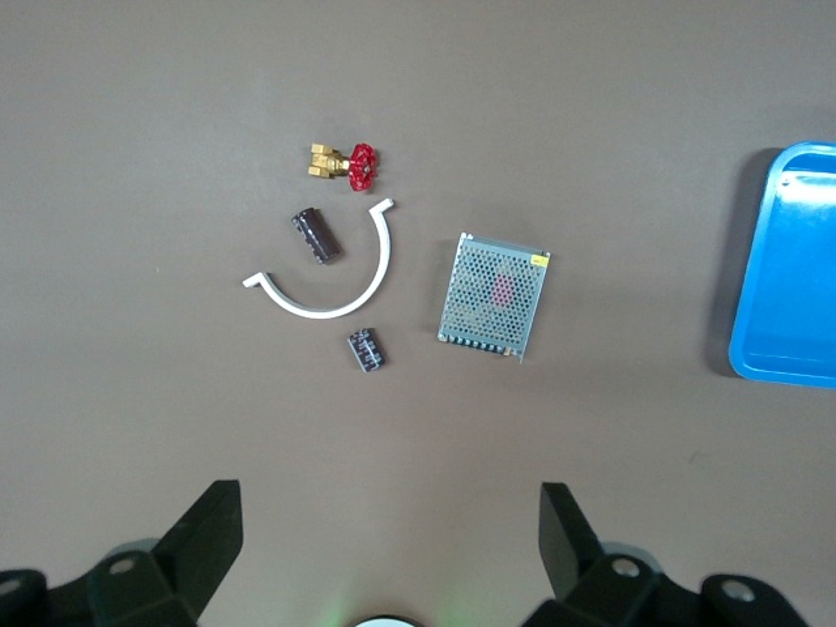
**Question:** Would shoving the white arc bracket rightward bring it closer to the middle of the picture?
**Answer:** Yes

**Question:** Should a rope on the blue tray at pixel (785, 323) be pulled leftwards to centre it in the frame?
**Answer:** Yes

